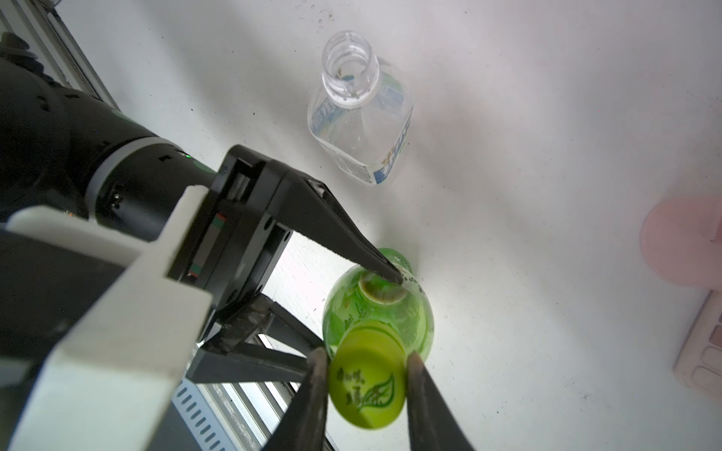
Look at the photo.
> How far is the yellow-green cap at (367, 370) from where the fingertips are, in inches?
That's about 0.4in.
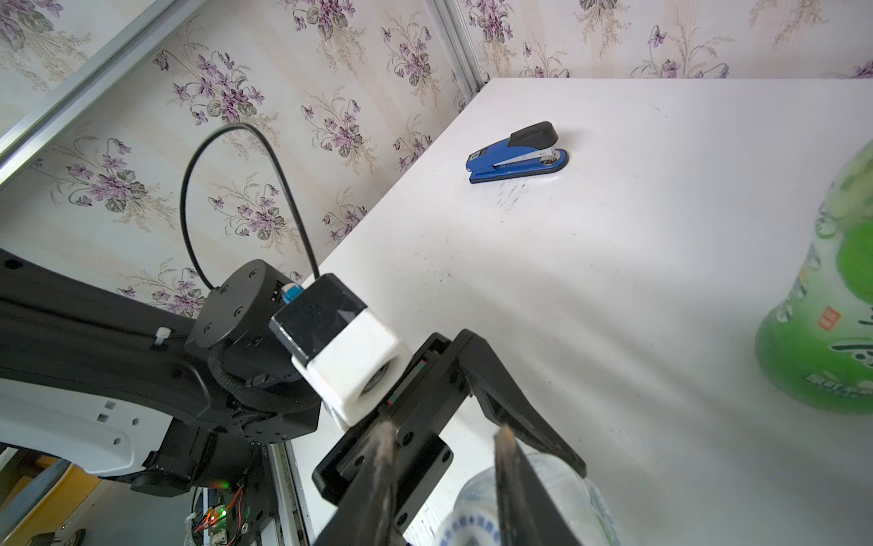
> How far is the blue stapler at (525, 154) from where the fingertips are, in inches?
That's about 16.7in.
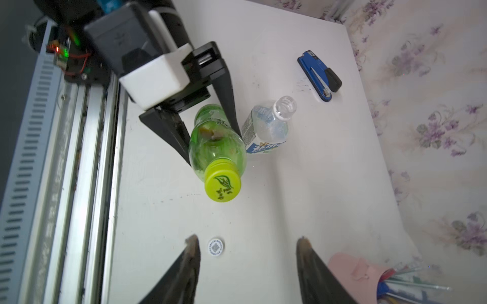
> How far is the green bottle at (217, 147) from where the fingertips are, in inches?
That's about 3.6in.
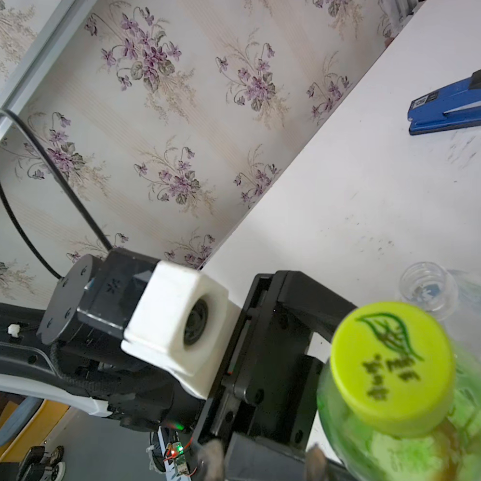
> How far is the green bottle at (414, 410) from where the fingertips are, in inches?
That's about 1.9in.
